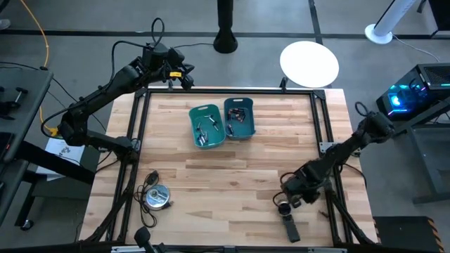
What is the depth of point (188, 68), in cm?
84.1
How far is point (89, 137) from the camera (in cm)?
71.0
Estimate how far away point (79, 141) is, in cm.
68.3
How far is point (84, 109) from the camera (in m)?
0.640
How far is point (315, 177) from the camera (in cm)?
73.3
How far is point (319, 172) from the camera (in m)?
0.728
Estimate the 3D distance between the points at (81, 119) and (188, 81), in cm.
34.3
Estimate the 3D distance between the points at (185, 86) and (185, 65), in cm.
10.8
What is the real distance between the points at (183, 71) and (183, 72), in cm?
0.5
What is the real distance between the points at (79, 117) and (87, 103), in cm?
4.4
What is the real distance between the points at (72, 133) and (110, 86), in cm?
17.7
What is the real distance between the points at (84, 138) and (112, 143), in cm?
15.5
